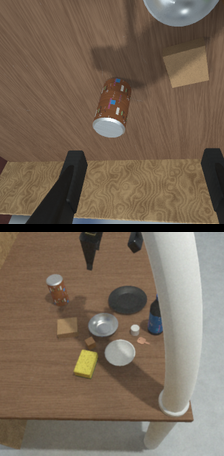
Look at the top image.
Need the left-right offset of the box at <186, 62> wrt the fingertips.
[1] left by 84mm
[2] right by 84mm
2
Align with the can at <112, 108>: left or right?
[1] right
[2] left
2
Please estimate how far the can at <112, 108> lies ahead of the gripper tips along its pointing axis.
[1] 109mm
[2] 1050mm
[3] 232mm
[4] 493mm
3
